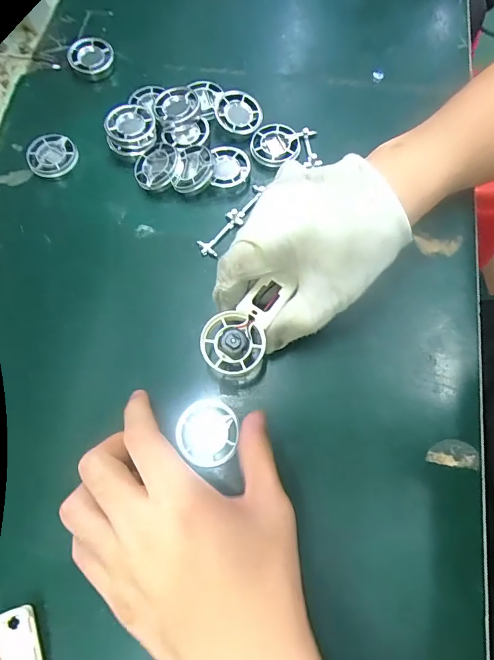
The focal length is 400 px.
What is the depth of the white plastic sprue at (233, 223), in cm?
30.3
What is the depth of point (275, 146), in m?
0.316
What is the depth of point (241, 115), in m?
0.320
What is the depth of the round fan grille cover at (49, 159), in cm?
32.5
